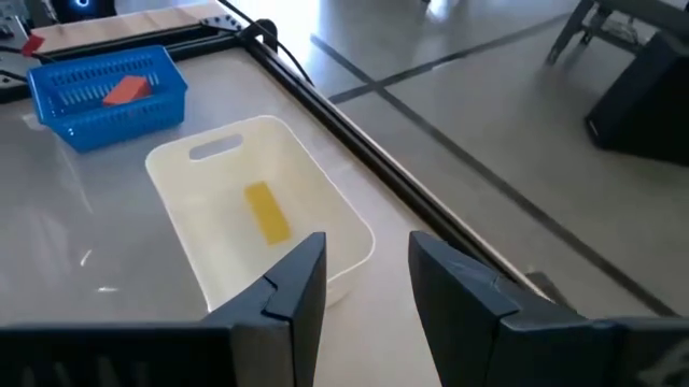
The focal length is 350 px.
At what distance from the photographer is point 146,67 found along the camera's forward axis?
1.528 feet

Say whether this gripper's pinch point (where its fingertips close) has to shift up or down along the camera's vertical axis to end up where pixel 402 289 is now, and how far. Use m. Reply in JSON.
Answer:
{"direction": "down", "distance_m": 0.079}

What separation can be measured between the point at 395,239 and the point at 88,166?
1.167 feet

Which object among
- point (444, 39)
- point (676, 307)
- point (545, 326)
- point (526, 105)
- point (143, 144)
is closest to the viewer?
point (545, 326)

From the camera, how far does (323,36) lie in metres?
2.294

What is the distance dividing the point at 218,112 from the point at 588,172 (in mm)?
1889

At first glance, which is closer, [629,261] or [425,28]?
[629,261]

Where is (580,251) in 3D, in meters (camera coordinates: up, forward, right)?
(-0.246, 1.432, 0.985)

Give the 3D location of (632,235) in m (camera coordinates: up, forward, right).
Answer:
(-0.196, 1.518, 1.272)

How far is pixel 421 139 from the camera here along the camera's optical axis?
174.7 centimetres

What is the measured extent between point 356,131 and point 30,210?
14.53 inches

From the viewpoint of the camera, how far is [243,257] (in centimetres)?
34.6

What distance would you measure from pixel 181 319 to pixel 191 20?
53.8 centimetres

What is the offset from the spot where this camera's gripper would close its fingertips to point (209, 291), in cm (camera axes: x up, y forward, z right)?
(-7.4, 21.1, -13.2)

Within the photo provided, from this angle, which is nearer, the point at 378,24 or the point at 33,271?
the point at 33,271

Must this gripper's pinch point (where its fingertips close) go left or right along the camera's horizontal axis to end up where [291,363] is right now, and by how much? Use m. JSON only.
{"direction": "left", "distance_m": 0.019}

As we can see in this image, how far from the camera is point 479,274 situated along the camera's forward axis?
7.6 cm

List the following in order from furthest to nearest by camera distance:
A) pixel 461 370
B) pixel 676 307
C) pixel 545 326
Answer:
pixel 676 307
pixel 461 370
pixel 545 326

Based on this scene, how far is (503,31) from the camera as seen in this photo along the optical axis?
2.657 meters

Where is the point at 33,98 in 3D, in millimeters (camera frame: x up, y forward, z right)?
(98, 366, -324)

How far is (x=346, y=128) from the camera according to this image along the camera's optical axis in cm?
47.6

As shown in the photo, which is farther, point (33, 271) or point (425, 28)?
point (425, 28)

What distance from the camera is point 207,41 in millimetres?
561

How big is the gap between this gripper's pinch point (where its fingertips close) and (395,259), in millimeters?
270

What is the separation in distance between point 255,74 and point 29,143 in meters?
0.299

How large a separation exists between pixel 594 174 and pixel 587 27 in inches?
50.52

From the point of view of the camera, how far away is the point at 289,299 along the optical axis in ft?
0.215
